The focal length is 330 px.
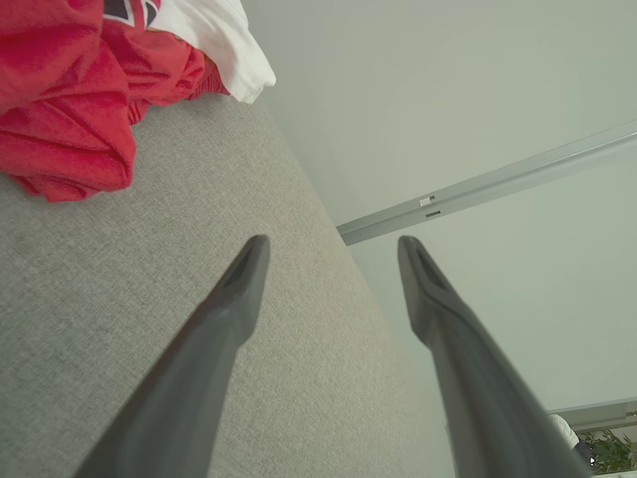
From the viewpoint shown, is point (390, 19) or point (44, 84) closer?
point (44, 84)

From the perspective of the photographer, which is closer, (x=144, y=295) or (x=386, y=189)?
(x=144, y=295)

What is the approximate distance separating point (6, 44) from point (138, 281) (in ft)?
0.385

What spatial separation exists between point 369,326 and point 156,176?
35.1cm

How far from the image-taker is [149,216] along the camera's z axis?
0.632 ft

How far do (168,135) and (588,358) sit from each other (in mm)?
1283

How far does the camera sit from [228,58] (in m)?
0.216

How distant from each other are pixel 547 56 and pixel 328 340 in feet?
2.102

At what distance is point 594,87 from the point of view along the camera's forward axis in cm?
57.5

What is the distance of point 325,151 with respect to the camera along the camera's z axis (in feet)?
2.390

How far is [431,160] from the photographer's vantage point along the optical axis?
705 mm

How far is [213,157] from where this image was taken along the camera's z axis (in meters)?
0.261

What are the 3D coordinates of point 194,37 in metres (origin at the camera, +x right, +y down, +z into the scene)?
(-0.081, -0.131, 0.204)

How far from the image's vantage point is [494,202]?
0.742 m

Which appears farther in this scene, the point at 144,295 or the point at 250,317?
the point at 144,295

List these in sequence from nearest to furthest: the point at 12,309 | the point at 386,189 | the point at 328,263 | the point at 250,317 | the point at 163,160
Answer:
the point at 250,317 → the point at 12,309 → the point at 163,160 → the point at 328,263 → the point at 386,189

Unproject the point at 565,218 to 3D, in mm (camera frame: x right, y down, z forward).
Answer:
(579, -47, 735)

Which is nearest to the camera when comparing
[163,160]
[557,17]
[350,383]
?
[163,160]

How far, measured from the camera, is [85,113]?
129 millimetres

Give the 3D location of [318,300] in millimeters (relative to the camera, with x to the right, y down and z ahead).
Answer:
(0, 64, 339)

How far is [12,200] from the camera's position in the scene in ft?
0.445

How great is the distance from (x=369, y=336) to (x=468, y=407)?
0.399 metres

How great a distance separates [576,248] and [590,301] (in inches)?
7.72
